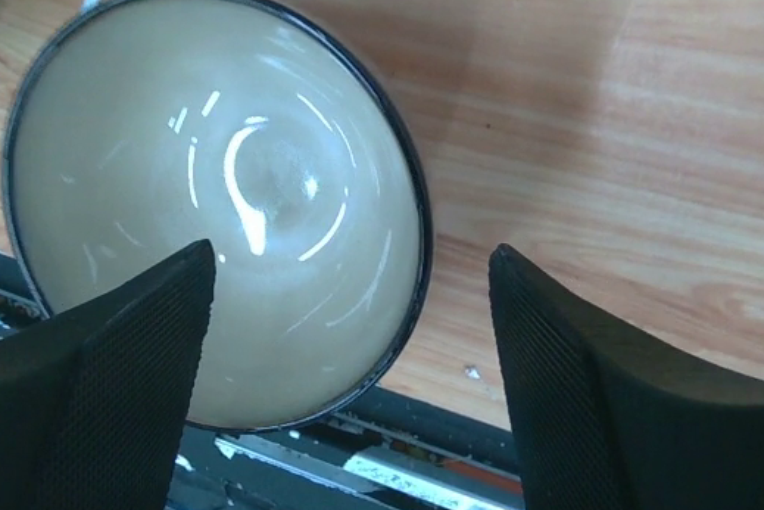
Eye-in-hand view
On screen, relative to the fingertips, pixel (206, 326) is lower.
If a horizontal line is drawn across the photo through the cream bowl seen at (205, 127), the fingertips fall below it.
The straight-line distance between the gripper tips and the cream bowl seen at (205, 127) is 3.4 inches.
